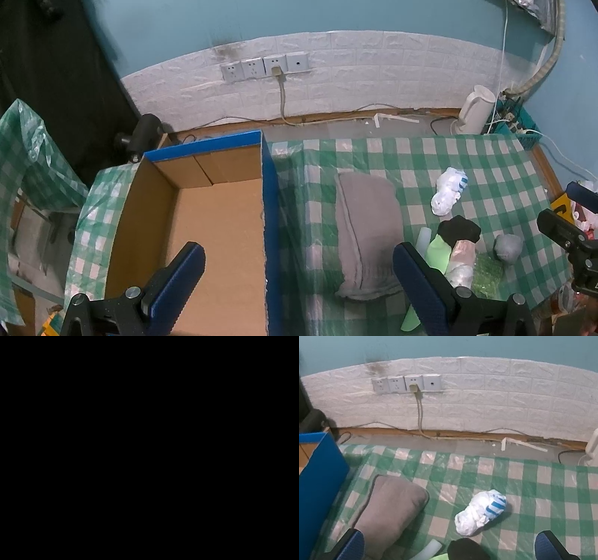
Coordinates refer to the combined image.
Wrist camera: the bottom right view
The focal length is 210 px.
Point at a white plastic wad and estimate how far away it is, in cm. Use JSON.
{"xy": [480, 512], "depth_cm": 32.2}
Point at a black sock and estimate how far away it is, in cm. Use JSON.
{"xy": [469, 556], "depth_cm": 26.7}
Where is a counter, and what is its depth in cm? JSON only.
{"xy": [576, 498], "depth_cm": 35.5}
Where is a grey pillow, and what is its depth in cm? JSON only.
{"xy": [390, 505], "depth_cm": 33.3}
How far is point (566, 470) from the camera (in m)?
0.38
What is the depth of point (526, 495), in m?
0.37
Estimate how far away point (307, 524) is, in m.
0.31
